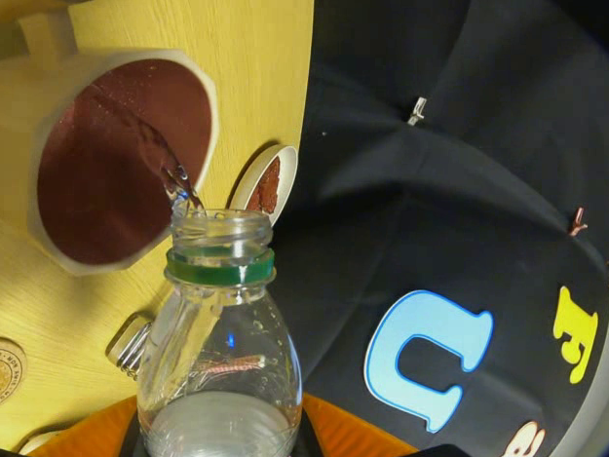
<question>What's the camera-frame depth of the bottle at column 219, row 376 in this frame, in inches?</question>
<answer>Roughly 3.2 in from the viewpoint.</answer>
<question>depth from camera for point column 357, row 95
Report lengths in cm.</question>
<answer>Somewhere near 89.9 cm.</answer>
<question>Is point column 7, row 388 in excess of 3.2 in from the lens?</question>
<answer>Yes</answer>
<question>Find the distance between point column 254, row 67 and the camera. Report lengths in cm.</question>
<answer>Roughly 33.0 cm.</answer>
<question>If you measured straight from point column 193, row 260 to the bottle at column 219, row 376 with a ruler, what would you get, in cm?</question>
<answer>~4.0 cm</answer>
